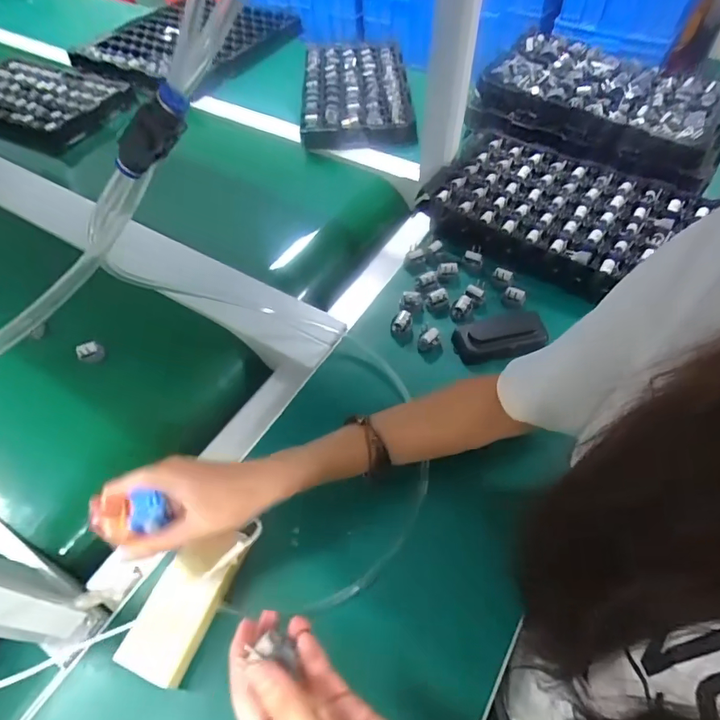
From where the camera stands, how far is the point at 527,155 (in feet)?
2.224

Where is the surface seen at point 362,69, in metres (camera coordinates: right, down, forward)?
(0.004, -0.562, 0.908)

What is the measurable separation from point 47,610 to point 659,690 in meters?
0.406

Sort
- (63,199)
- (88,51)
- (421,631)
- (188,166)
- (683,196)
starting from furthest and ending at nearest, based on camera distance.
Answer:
1. (88,51)
2. (188,166)
3. (63,199)
4. (683,196)
5. (421,631)

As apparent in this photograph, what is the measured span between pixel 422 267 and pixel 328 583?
1.324 feet

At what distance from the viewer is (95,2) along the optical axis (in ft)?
4.038

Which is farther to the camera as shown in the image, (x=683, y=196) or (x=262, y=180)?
(x=262, y=180)

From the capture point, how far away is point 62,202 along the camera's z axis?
73.5cm

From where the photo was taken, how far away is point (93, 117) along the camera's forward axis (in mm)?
883

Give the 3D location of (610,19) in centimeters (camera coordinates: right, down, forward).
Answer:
(90.0, -122.5, 168.9)

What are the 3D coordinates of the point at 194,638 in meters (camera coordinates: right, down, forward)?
(-0.133, 0.224, 0.377)

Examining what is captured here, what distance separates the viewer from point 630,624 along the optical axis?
0.805ft

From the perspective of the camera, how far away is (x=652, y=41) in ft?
5.993

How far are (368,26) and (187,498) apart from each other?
8.615 feet

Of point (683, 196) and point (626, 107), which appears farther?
point (626, 107)

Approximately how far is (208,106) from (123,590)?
864 millimetres

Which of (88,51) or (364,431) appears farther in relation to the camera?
(88,51)

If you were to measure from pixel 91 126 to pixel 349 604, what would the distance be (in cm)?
94.2

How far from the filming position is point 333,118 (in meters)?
0.826

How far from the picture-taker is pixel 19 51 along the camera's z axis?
1114 millimetres

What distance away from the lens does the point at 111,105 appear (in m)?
0.898

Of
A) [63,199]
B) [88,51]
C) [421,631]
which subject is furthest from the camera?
[88,51]

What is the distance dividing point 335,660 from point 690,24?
8.248 ft
